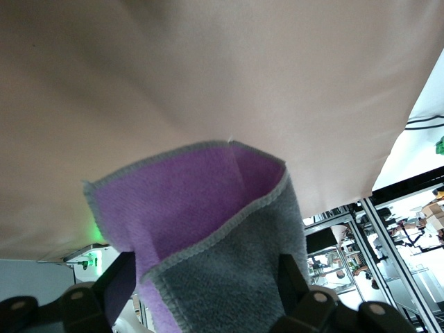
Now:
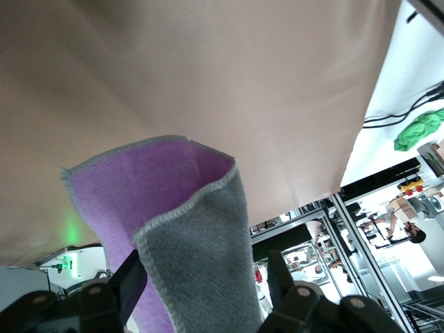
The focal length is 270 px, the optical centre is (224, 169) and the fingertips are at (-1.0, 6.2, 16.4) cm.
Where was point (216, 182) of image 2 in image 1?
[264, 197]
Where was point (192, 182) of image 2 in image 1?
[235, 196]
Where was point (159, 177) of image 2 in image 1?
[198, 192]
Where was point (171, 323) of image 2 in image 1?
out of view
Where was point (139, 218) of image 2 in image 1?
[175, 242]
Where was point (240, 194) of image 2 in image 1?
[294, 209]
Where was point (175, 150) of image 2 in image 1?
[214, 158]
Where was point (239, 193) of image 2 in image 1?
[293, 207]
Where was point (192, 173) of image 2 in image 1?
[235, 185]
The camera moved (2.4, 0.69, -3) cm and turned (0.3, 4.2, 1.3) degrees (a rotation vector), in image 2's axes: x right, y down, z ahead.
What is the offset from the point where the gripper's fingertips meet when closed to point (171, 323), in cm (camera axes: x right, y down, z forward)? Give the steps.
Same point in image 1: out of view, so can't triangulate
Depth ≈ 17.0 cm
Right of the camera = (x - centre x) * depth / focal length = (171 - 224) * 17.0 / 270 = -3.3 cm
Down from the camera = (y - centre y) * depth / focal length = (323 - 169) * 17.0 / 270 = 9.7 cm
From the fingertips = (right, down, depth) - fingertips = (-3.3, 9.7, 17.0) - (-1.0, 6.2, 16.4) = (-2.3, 3.5, 0.6) cm
If I closed now, would that point be between the fingertips? no
